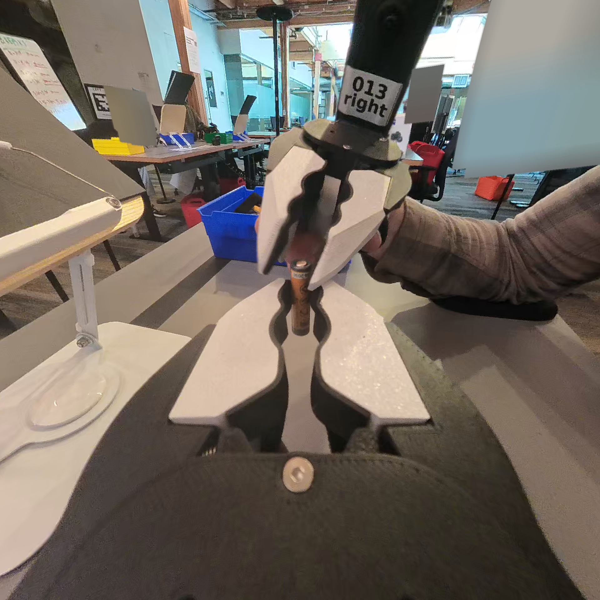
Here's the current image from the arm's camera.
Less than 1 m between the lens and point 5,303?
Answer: No
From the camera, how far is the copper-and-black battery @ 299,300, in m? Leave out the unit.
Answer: 0.127
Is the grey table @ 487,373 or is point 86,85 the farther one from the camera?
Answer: point 86,85
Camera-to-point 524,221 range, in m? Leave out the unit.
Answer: 0.327
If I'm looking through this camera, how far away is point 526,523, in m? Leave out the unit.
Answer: 0.046
